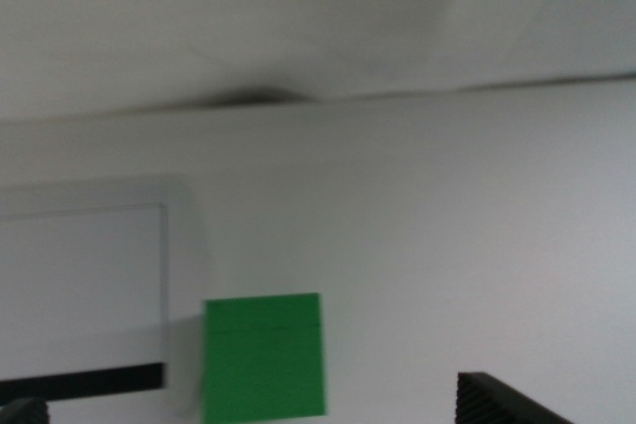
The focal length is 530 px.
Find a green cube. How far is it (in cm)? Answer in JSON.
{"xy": [260, 352], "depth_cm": 24.2}
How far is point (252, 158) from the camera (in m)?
0.31
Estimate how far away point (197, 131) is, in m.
0.31
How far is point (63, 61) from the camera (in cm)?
24.7
